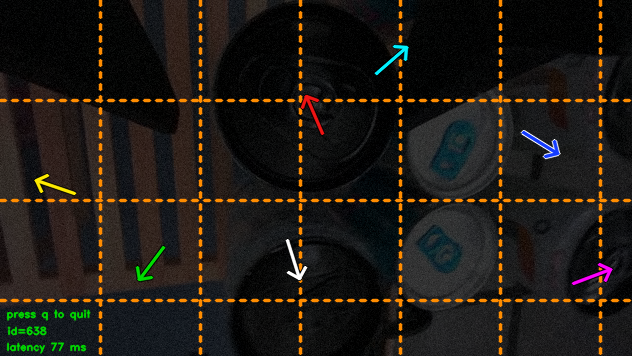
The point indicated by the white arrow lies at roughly 10.2 cm from the camera.
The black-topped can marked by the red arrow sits 9.5 cm from the camera.
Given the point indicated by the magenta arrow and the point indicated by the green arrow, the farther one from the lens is the point indicated by the green arrow.
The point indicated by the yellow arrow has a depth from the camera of 24.1 cm.
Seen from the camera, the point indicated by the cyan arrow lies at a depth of 9.4 cm.
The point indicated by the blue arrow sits 15.2 cm from the camera.
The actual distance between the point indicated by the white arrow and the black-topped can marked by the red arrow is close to 5.7 cm.
